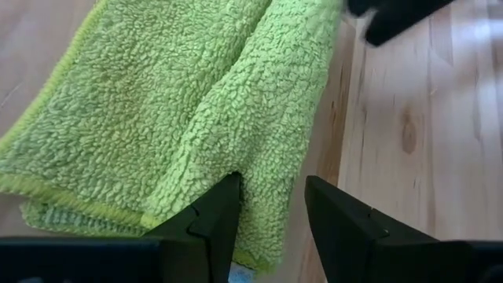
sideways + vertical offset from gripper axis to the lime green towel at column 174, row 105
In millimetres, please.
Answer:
left by 42 / up by 35
